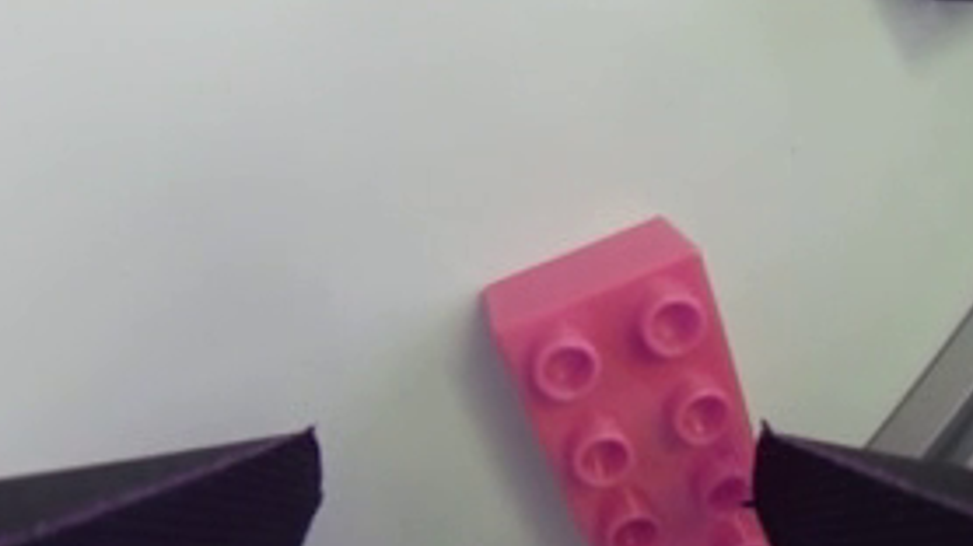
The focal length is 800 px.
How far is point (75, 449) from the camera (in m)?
0.127
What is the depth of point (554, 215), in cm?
12.5
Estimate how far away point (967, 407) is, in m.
0.130
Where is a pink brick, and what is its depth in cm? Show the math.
Location: (610, 337)
Endpoints: (550, 461), (738, 385)
Span in pixels = sqrt((738 - 550)^2 + (461 - 385)^2) = 203 px
Physical span ≈ 3.0 cm
Depth = focal length * physical span / span in pixels = 800 * 3.0 / 203 = 11.8 cm
